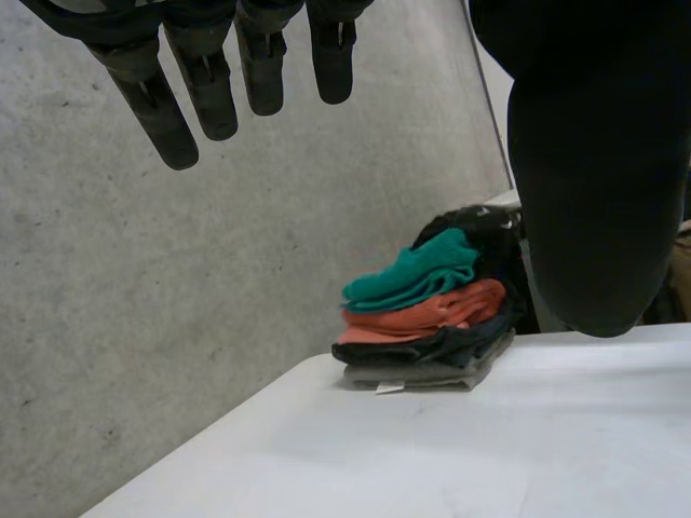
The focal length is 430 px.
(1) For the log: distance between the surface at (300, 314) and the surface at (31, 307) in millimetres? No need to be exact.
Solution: 514 mm.
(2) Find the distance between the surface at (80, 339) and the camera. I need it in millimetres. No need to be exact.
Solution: 598 mm.
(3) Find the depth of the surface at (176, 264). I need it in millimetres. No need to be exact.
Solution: 739 mm.
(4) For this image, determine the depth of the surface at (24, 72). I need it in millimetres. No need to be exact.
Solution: 603 mm.
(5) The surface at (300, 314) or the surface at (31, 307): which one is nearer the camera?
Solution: The surface at (31, 307).
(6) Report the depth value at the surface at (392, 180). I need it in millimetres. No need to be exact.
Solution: 1404 mm.
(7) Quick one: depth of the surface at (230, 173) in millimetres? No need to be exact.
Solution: 871 mm.
